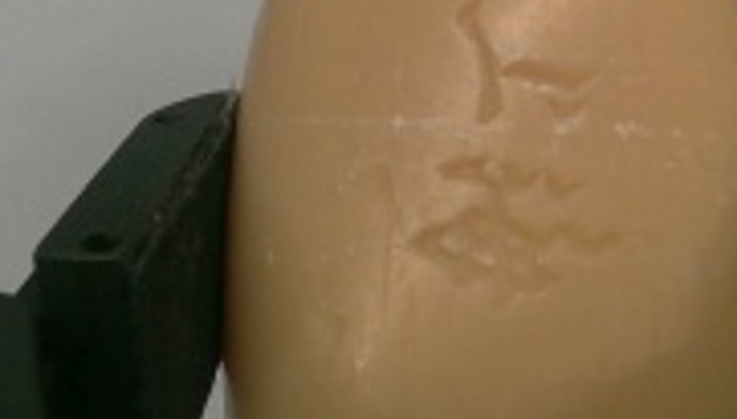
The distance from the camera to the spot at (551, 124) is 3.0 inches.
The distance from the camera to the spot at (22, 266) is 7.8 inches.
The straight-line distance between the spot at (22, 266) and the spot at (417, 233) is 5.7 inches.
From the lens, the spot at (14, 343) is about 2.6 inches away.
